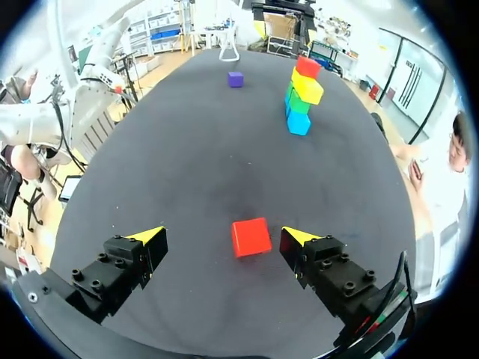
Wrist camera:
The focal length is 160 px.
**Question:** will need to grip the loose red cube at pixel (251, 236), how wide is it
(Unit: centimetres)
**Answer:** 3.2

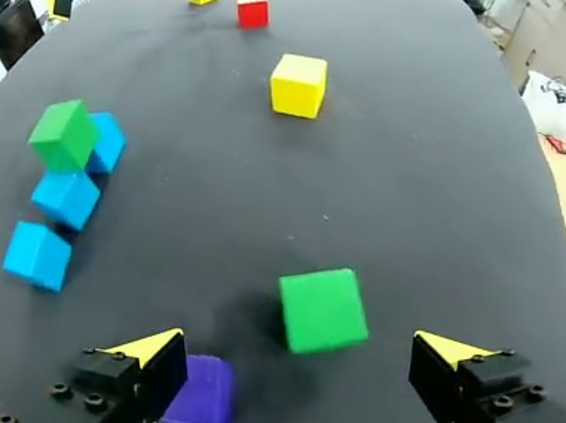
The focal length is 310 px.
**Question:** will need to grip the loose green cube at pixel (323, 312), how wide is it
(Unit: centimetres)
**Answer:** 3.3

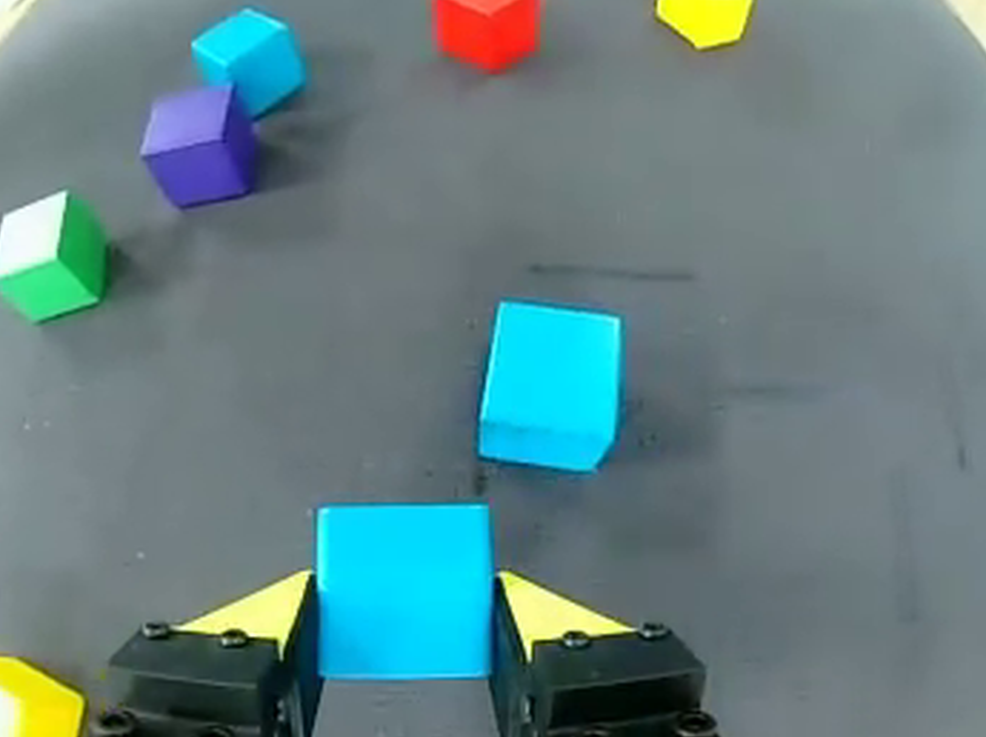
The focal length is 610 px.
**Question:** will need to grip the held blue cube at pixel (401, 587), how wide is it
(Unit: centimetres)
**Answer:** 2.9

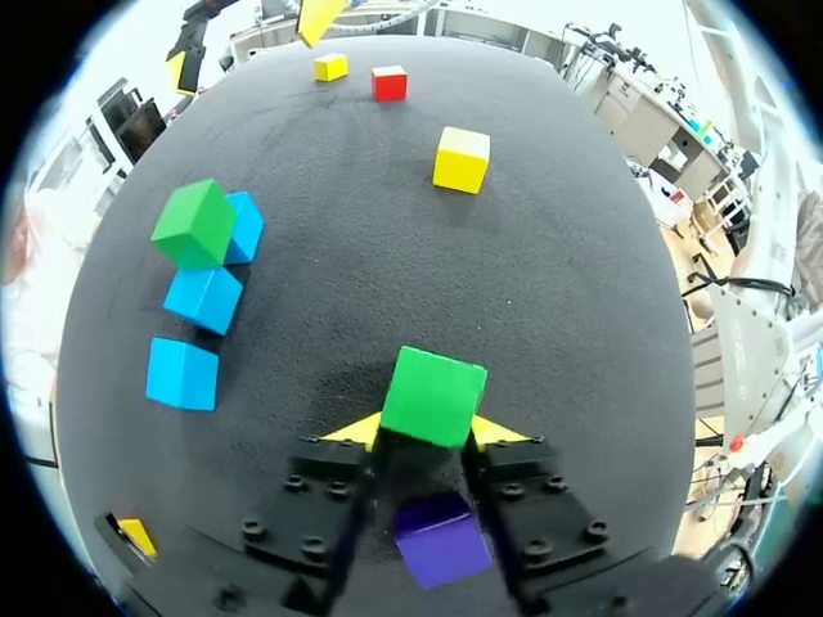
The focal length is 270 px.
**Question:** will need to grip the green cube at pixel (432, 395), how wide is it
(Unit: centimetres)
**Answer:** 3.1

